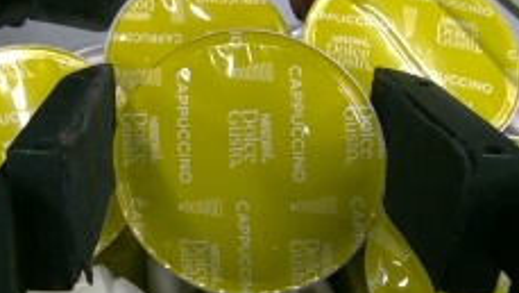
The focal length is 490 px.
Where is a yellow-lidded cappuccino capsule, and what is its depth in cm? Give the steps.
Location: (250, 148)
Opposite edges: (116, 162), (384, 162)
Apparent size = 384 - 116 = 268 px
True size ≈ 4.5 cm
Depth = focal length × true size / apparent size = 490 × 4.5 / 268 = 8.2 cm
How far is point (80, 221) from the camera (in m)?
0.073
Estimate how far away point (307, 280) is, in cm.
8.2
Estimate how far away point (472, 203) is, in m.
0.068
